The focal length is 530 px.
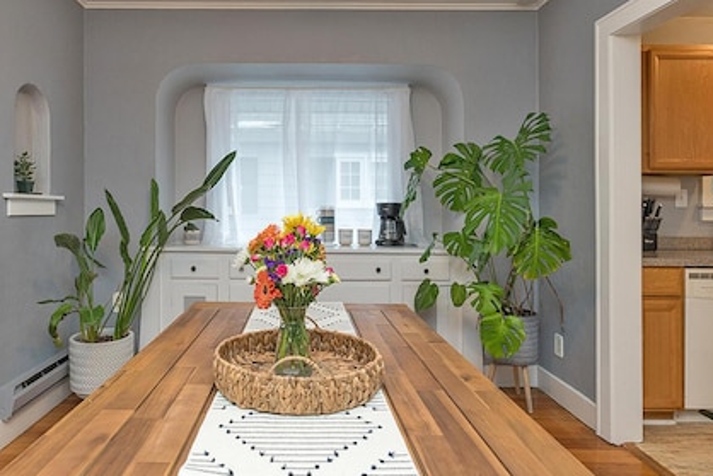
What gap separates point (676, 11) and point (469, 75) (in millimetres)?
1369

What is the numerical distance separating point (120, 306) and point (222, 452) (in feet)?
8.85

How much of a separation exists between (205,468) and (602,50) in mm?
2846

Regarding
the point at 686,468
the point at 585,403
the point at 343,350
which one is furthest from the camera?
the point at 585,403

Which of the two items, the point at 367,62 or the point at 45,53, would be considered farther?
the point at 367,62

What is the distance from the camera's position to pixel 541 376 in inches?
144

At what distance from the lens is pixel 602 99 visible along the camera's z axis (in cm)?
283

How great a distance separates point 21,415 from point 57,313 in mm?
558

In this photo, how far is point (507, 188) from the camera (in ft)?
10.5

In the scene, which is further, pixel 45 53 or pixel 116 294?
pixel 116 294

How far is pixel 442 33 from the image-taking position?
11.8 feet

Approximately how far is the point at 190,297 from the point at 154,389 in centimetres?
248

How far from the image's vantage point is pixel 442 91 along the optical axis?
391cm

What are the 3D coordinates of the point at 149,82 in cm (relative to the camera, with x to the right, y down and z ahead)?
(-141, -106, 349)

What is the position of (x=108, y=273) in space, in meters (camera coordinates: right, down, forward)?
(-1.68, 0.24, 3.49)

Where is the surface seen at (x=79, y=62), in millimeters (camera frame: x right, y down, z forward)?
(-1838, -1164, 3366)

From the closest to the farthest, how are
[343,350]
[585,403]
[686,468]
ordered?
[343,350]
[686,468]
[585,403]

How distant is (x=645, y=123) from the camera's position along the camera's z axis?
333cm

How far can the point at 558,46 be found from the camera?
3351 mm

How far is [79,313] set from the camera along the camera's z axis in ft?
9.96

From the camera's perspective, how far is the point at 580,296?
3140 mm

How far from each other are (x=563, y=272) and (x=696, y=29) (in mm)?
1929

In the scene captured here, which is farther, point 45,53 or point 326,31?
point 326,31
